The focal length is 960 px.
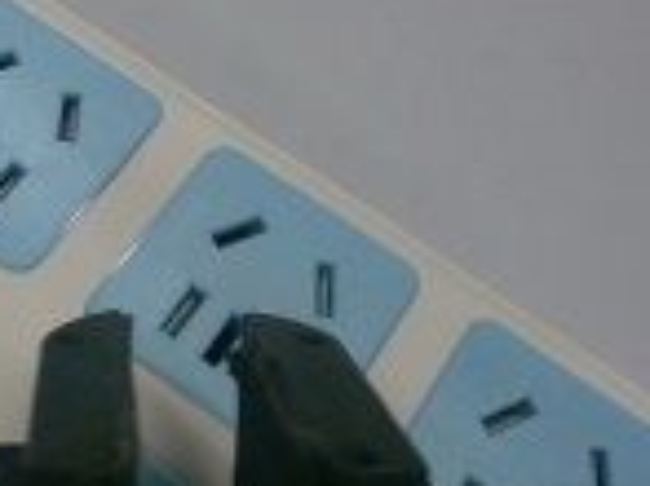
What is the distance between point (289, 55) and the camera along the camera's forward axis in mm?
187

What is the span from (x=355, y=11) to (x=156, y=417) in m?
0.108

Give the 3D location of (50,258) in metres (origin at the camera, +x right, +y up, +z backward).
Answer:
(-0.035, -0.002, -0.122)

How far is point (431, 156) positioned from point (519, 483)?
7.4 cm

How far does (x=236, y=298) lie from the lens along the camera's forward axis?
0.418 ft

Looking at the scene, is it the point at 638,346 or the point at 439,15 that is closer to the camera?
the point at 638,346

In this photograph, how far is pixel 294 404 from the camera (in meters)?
0.082

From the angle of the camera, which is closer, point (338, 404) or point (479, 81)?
point (338, 404)

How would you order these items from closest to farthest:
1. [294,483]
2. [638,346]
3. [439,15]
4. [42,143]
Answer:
[294,483]
[42,143]
[638,346]
[439,15]

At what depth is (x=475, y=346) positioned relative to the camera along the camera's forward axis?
13.5 cm

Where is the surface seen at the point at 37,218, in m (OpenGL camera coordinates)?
(-0.038, 0.003, -0.124)

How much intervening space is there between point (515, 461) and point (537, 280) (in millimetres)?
57

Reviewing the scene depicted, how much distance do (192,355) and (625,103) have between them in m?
0.117

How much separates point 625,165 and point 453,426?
0.285 ft

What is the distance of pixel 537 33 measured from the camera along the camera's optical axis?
0.677 ft

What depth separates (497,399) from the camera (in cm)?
13.2

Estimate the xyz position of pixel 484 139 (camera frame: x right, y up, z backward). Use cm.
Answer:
(2.8, 1.9, -19.1)

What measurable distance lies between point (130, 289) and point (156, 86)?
0.109 ft

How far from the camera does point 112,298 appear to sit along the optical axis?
12.2 centimetres

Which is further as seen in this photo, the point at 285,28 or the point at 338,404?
the point at 285,28

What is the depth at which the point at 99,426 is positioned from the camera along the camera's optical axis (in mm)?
76

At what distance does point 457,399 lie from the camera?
13.0 centimetres

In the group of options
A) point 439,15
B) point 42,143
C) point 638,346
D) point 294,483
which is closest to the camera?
point 294,483
